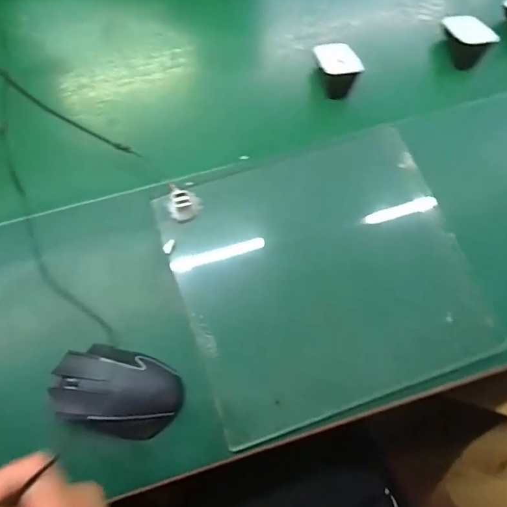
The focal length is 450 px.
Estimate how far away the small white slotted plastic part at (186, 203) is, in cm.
48.8
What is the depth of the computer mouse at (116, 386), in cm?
41.9
